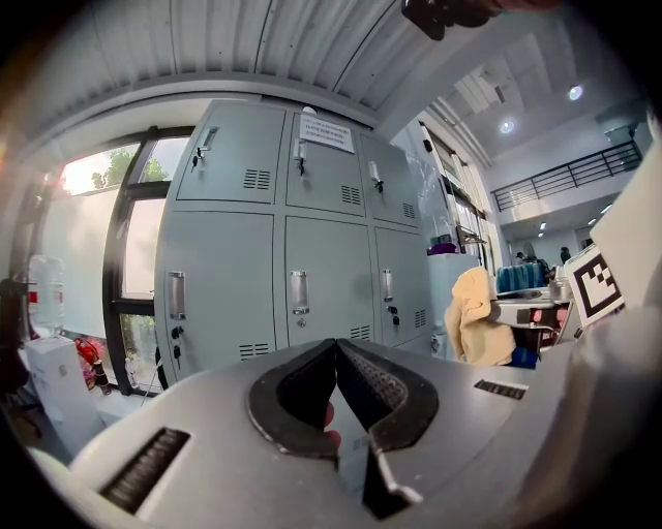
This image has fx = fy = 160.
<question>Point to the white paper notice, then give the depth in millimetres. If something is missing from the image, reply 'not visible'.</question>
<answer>x=326, y=134, 483 mm</answer>
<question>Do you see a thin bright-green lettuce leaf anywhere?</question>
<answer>nope</answer>
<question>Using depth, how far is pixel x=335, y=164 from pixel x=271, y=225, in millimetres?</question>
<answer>Around 313 mm.</answer>
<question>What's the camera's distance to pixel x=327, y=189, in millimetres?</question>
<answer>I'd say 452 mm.</answer>
